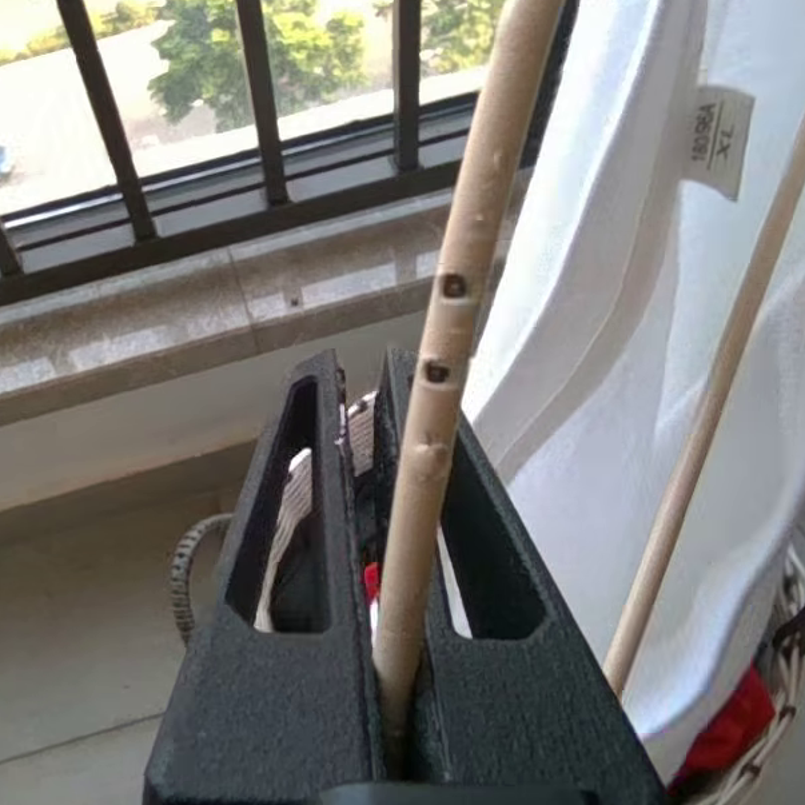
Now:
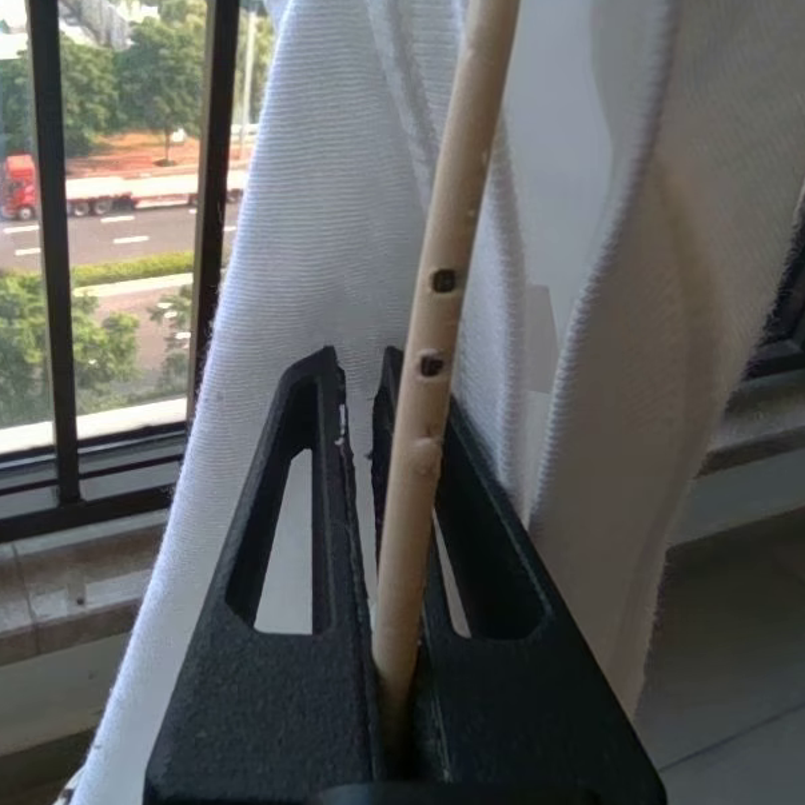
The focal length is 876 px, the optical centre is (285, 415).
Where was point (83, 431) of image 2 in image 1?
[285, 133]
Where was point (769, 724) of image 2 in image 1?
out of view
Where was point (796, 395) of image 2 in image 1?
out of view
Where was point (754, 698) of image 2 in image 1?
out of view
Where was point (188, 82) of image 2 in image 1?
out of view
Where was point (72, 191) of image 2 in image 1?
out of view
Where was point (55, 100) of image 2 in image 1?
out of view
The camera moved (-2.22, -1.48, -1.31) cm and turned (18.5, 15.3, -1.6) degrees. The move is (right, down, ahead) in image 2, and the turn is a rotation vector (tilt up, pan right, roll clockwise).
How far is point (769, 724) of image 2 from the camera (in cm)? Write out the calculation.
Match in image 1: out of view, so can't triangulate
Depth ≈ 107.3 cm
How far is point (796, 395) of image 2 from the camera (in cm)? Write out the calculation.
Match in image 1: out of view, so can't triangulate
Depth ≈ 119.9 cm
